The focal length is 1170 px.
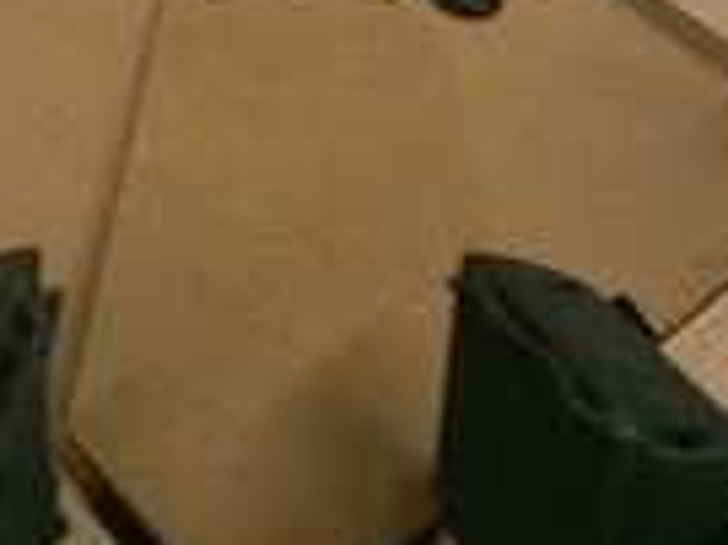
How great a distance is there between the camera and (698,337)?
0.13 m

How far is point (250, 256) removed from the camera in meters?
0.11

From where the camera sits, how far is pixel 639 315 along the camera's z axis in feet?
0.44

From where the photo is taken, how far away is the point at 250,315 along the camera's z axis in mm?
108

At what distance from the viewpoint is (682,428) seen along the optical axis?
0.244ft

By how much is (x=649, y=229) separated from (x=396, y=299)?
0.04 metres

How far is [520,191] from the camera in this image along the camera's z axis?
144 mm

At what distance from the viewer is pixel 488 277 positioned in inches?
3.70

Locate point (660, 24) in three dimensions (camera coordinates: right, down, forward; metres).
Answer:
(0.038, -0.032, 0.164)

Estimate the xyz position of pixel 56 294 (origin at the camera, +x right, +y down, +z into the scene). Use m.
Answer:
(-0.029, 0.002, 0.108)

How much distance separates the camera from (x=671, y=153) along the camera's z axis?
0.500 ft

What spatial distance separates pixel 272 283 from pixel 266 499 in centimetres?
2.3

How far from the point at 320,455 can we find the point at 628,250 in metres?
0.06

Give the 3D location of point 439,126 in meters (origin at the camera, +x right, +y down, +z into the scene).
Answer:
(0.008, -0.017, 0.143)

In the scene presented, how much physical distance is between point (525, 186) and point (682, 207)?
18 millimetres

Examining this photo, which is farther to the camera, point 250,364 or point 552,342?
point 250,364

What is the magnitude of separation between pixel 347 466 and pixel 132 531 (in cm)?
1.9

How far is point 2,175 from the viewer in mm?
131
